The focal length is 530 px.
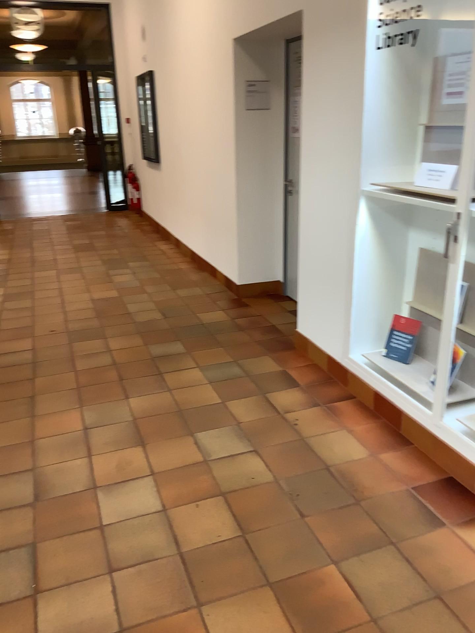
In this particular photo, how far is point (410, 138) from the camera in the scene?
2787mm

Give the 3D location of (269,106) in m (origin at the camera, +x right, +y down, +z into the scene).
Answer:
(0.27, -1.64, 4.25)

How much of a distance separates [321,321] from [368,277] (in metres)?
0.56

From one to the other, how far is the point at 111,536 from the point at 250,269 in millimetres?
3048

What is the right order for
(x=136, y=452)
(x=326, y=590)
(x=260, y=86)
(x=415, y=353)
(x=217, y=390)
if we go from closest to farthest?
(x=326, y=590) → (x=136, y=452) → (x=415, y=353) → (x=217, y=390) → (x=260, y=86)

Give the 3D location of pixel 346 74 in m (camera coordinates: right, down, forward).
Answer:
(0.58, -1.25, 2.78)

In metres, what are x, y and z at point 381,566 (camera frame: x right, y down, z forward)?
(0.51, 0.91, 1.86)

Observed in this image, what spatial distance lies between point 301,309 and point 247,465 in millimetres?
1440

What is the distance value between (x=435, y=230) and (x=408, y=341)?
0.62 m

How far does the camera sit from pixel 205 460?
247 centimetres

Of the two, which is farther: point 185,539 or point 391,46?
point 391,46

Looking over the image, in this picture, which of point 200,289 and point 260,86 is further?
point 200,289

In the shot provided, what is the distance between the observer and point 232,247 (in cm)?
476

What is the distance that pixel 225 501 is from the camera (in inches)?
86.4

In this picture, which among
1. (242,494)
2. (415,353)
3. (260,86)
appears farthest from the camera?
(260,86)

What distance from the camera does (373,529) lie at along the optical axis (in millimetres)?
2029

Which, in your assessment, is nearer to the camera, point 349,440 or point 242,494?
point 242,494

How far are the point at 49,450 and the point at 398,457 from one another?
1.67 meters

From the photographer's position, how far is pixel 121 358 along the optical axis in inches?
139

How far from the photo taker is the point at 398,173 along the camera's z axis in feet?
9.20

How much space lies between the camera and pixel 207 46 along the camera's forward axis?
4922 millimetres

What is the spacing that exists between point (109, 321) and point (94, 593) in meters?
2.61

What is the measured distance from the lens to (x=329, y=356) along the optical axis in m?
3.43
